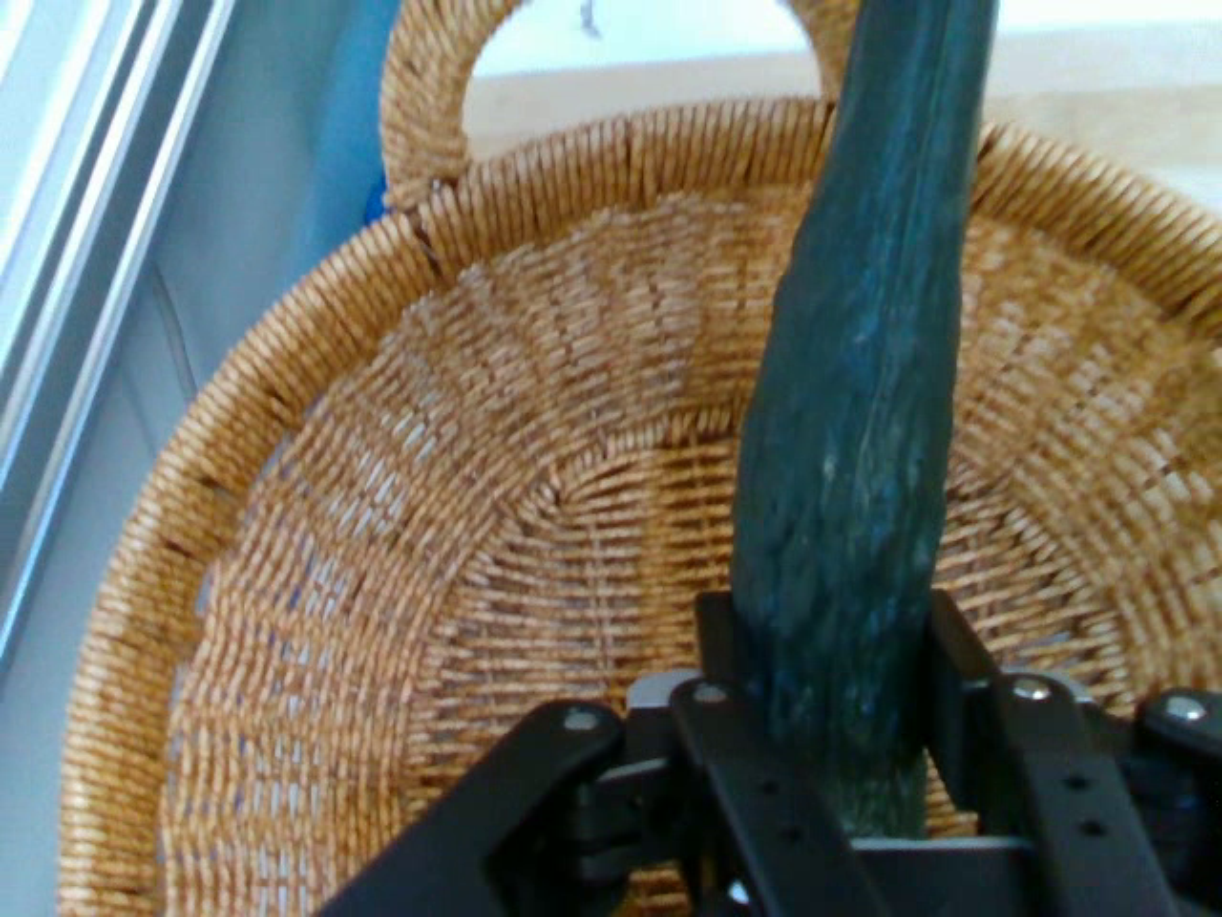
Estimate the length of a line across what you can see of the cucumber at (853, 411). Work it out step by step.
Real size: about 2.8 cm
Edge pixels: (752, 402), (952, 420)
Size in pixels = sqrt((952 - 752)^2 + (420 - 402)^2) = 201 px
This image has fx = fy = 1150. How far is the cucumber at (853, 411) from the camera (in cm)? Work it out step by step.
Depth = focal length * real size / size in pixels = 1150 * 2.8 / 201 = 16.0 cm
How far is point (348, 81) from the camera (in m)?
0.70
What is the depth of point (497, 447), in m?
0.29
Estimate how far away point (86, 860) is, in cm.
21.6
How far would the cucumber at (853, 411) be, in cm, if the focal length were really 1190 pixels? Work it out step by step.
Depth = focal length * real size / size in pixels = 1190 * 2.8 / 201 = 16.6 cm
